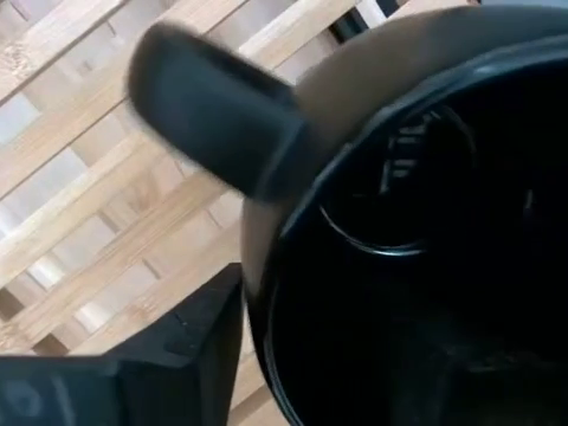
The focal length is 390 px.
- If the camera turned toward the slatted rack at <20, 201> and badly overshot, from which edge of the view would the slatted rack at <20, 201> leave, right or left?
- right
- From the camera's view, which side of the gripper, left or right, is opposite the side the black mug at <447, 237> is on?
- left
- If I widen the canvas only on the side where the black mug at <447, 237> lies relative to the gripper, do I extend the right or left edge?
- right
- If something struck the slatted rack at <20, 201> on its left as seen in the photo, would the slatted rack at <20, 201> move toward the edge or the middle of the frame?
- the middle
